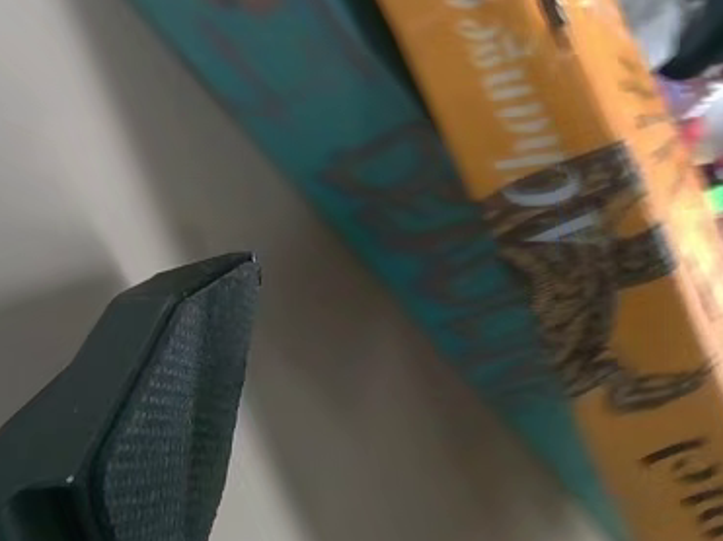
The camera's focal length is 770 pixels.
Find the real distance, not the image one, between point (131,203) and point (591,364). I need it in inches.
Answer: It's about 2.9 in.
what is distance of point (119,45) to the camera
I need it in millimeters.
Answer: Roughly 124 mm.
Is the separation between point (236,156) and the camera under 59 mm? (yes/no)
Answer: No
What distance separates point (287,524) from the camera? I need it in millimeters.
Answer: 116 mm or so.
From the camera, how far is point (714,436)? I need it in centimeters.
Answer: 11.6 cm or so.
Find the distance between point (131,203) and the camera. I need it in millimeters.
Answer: 114 mm or so.
